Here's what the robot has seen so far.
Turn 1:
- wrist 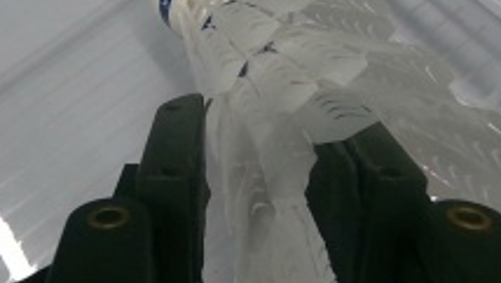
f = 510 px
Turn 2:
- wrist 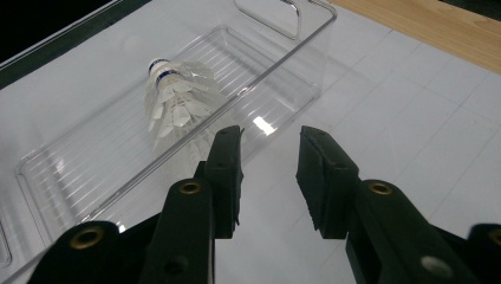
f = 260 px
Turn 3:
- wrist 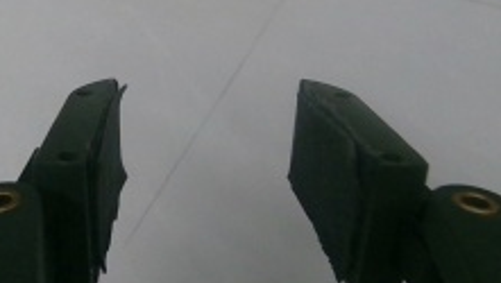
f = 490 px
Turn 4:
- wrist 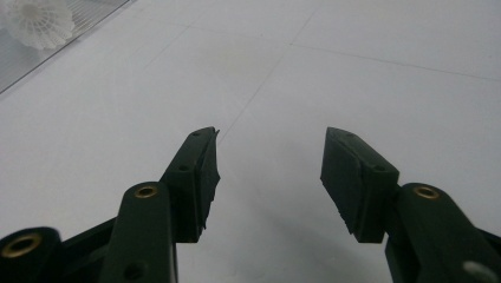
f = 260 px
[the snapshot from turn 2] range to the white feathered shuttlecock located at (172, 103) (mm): 174
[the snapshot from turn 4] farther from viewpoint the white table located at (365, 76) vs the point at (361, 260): white table located at (365, 76)
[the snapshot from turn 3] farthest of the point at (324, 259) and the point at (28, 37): point at (28, 37)
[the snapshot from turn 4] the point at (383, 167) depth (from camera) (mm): 73
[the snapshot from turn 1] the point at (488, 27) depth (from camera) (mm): 185
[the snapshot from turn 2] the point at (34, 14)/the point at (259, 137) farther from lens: point at (34, 14)
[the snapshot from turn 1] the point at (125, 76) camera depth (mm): 189
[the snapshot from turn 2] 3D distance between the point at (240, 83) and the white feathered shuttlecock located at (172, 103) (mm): 94
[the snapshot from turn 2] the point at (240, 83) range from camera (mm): 252
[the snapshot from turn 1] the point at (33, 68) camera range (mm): 193
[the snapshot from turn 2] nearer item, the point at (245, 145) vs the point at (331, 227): point at (331, 227)
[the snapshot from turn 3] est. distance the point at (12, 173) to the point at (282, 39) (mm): 109
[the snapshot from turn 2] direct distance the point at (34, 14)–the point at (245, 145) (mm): 339
